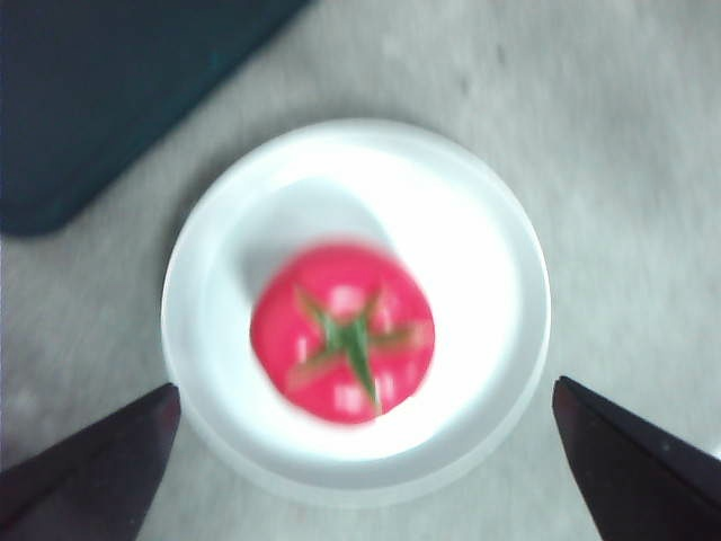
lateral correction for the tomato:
left
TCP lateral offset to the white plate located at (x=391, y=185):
right by 1 cm
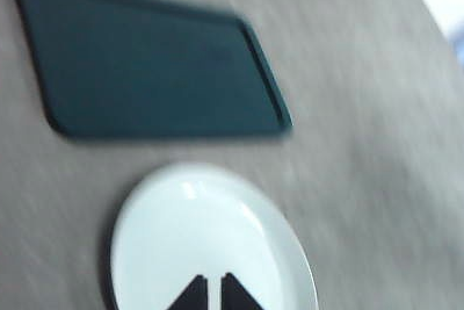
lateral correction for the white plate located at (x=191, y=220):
left
